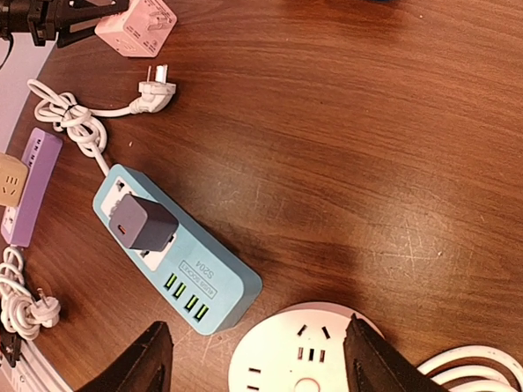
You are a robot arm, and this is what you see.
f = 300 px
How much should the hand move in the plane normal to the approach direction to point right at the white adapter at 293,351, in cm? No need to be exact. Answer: 2 right, 6 down
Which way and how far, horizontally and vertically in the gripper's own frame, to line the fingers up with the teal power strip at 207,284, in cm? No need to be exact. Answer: 3 left, 5 down
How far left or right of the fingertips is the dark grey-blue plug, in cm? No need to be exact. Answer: 7 left
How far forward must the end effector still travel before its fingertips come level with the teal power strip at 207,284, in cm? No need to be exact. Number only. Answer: 8
